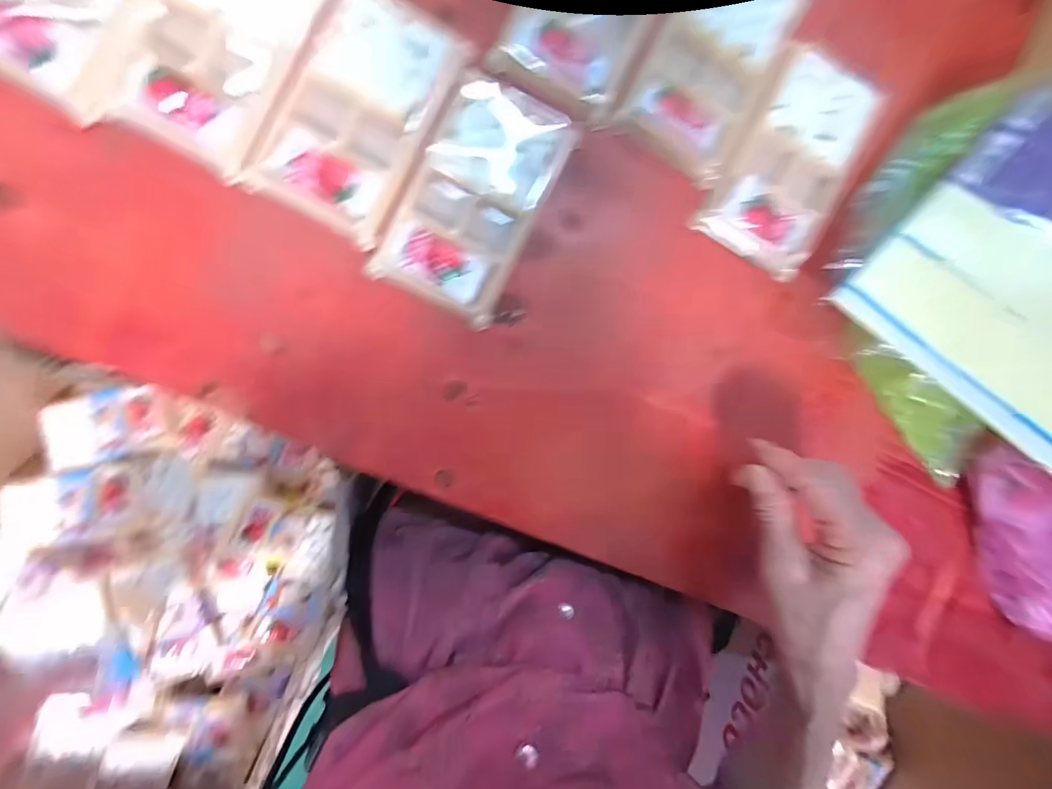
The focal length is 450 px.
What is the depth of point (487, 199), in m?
0.267
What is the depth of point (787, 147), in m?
0.285
